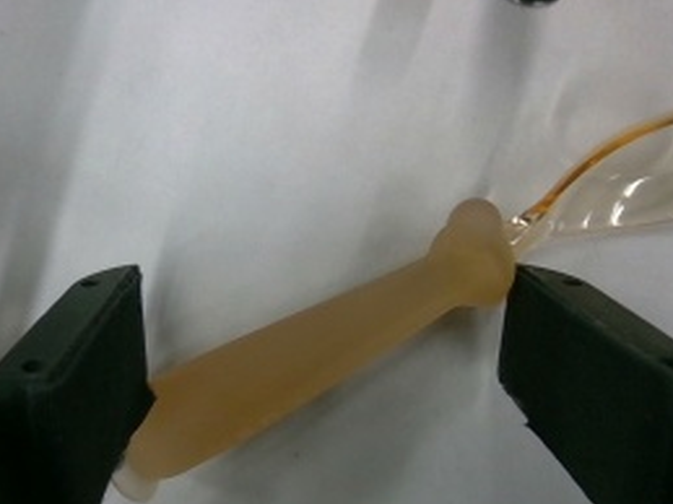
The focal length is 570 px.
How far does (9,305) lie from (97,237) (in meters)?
0.023

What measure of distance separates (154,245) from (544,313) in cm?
7.0

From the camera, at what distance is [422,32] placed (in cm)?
10.8

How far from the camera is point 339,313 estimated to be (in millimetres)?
89

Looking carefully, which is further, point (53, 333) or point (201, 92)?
point (201, 92)

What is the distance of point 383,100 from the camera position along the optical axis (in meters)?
0.108

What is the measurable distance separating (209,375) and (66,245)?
44 mm

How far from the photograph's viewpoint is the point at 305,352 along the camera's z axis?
3.40 inches

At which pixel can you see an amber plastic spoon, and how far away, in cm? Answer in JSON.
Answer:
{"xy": [341, 341], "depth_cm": 8.7}

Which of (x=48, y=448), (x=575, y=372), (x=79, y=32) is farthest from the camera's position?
(x=79, y=32)

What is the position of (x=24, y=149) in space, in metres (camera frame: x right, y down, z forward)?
(-0.061, -0.020, 0.104)

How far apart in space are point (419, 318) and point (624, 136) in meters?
0.056

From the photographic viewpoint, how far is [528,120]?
0.110 m

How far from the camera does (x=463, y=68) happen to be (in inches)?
4.28

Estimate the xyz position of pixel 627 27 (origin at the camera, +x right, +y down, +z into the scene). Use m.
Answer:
(0.053, -0.041, 0.110)

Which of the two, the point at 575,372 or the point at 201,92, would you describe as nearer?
the point at 575,372

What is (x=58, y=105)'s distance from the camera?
0.343ft

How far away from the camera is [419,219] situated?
110 mm
